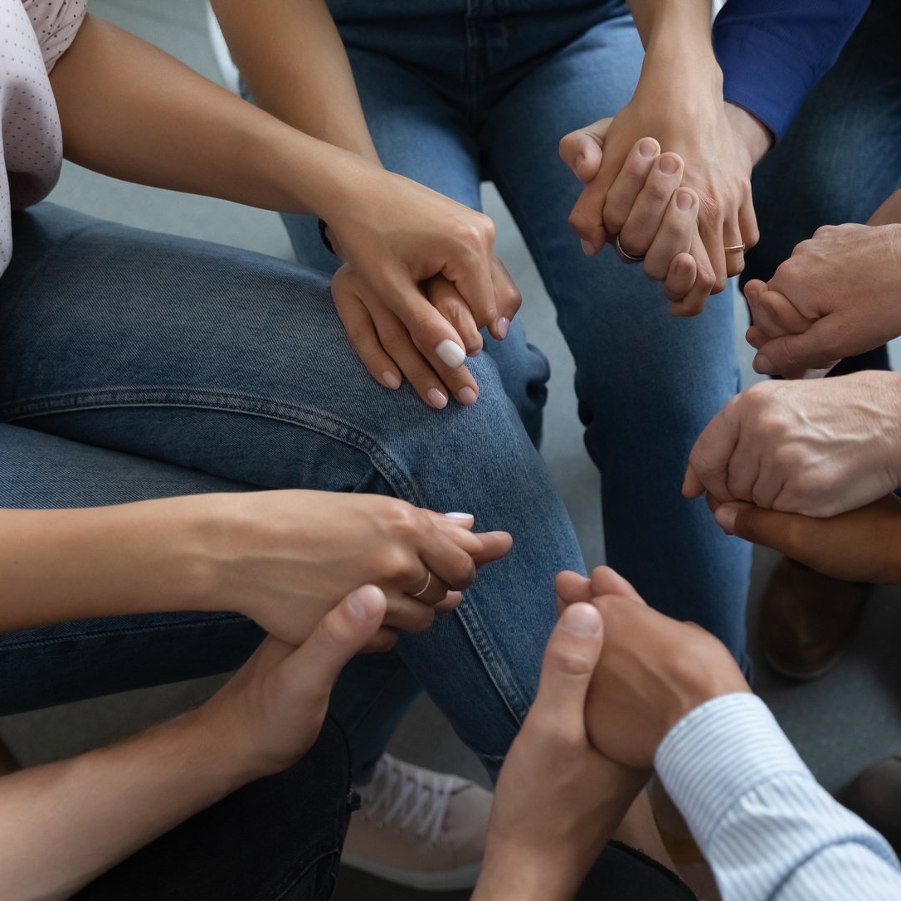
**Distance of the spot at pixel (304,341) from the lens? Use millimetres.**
about 825 millimetres

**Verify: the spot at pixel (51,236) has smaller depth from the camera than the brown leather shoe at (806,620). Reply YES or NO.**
YES

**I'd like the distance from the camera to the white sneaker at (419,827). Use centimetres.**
about 105.4 centimetres

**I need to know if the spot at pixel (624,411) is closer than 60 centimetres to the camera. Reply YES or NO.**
NO

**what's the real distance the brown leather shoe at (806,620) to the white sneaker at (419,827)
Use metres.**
about 0.401 metres

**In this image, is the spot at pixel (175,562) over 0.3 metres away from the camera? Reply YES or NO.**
YES

